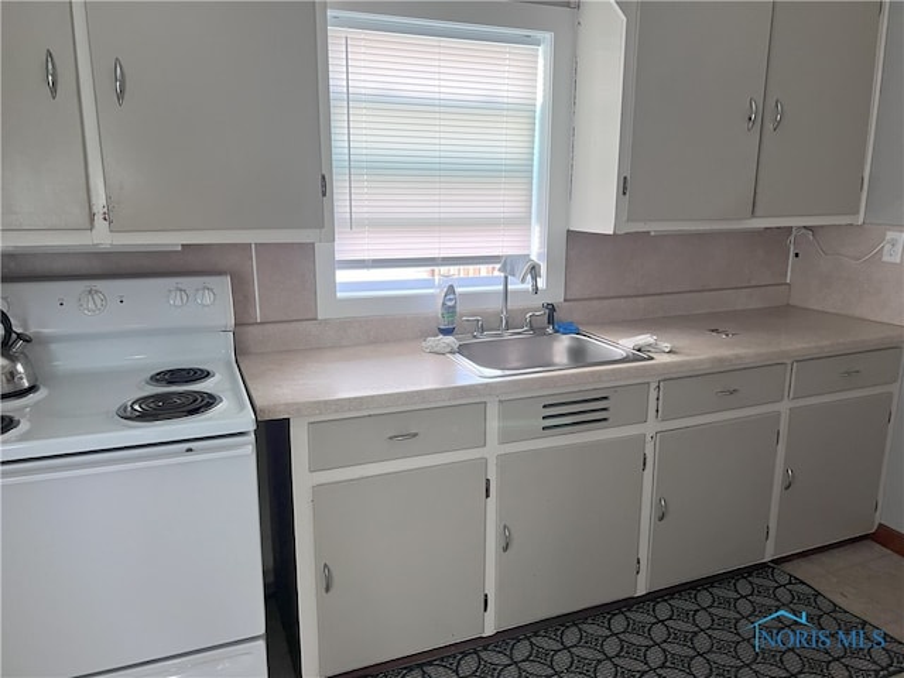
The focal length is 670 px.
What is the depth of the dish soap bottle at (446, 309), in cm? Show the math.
Opposite edges: (450, 282), (446, 336)
Physical span ≈ 18.7 cm
Span in the image = √((450 - 446)² + (336 - 282)²) = 54 px
Depth = focal length × physical span / span in the image = 670 × 18.7 / 54 = 232.0 cm
